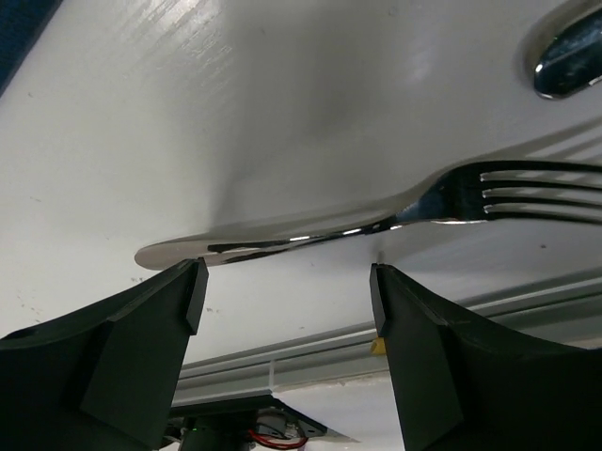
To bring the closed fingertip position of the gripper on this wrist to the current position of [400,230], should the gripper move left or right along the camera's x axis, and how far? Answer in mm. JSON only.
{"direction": "right", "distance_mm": 43}

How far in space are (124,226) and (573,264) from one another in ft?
0.599

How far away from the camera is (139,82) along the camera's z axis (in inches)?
4.30

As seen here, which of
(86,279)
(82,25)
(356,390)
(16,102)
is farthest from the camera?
(356,390)

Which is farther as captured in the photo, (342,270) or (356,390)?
(356,390)

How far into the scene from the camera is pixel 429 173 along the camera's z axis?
0.118 metres

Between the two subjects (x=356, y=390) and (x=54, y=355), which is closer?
(x=54, y=355)

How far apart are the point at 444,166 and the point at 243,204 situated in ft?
0.237

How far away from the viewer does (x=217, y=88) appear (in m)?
0.108

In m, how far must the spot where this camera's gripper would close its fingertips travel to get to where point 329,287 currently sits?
0.032

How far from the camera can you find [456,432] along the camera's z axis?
7.5 cm

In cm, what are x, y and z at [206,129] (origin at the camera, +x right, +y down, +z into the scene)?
(-3.0, -3.2, 11.8)

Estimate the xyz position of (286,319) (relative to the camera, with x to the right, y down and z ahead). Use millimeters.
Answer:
(-8, 49, 200)

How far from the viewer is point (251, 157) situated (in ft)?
0.407

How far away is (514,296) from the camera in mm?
159

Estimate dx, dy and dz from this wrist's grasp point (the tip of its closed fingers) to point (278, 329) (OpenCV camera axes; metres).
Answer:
(-0.006, 0.040, 0.059)

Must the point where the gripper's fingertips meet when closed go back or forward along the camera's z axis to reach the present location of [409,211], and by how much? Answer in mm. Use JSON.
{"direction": "back", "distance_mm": 20}

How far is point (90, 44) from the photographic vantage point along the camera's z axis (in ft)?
0.337

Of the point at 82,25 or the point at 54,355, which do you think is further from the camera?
the point at 82,25

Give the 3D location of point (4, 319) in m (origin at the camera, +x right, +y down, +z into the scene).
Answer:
(-0.208, 0.064, 0.256)

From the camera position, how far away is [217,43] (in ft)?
0.322

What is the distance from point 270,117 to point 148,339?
0.242 feet

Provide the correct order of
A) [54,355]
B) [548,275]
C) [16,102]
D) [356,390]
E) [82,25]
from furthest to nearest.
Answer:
[356,390], [548,275], [16,102], [82,25], [54,355]

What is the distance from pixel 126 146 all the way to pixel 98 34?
0.123 ft

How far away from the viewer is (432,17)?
86mm

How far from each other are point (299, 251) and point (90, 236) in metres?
0.098

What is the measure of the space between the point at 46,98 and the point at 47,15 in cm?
3.0
